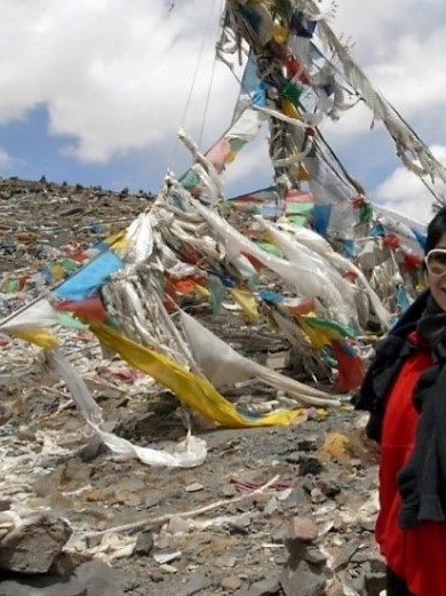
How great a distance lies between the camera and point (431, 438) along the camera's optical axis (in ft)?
5.62

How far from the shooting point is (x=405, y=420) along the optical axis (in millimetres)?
1919

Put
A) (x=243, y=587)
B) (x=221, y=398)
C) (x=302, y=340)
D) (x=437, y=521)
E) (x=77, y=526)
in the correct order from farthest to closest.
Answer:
1. (x=302, y=340)
2. (x=221, y=398)
3. (x=77, y=526)
4. (x=243, y=587)
5. (x=437, y=521)

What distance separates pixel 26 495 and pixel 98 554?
48.4 inches

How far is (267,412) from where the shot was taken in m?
6.38

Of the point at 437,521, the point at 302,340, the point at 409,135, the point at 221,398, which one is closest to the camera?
the point at 437,521

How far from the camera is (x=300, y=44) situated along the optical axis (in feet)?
28.9

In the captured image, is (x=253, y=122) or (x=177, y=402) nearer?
(x=177, y=402)

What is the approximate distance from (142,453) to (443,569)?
12.3 feet

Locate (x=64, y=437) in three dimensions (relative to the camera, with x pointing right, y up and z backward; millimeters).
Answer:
(-1277, -1140, -6117)

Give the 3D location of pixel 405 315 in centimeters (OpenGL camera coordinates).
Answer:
(55, -5, -217)

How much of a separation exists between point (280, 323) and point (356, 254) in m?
1.61

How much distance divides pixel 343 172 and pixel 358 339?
2.38 metres

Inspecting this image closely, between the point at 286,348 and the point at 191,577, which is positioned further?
the point at 286,348

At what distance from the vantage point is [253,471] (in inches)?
190

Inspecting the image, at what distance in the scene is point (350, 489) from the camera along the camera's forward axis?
168 inches

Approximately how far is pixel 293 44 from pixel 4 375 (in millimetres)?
4964

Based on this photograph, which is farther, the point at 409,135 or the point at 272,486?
the point at 409,135

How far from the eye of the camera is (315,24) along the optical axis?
8883mm

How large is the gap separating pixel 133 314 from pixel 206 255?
38.5 inches

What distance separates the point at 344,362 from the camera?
6.79 metres

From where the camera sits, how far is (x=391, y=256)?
8.14 metres

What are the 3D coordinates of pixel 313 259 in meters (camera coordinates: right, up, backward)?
(0.85, 0.36, -6.84)
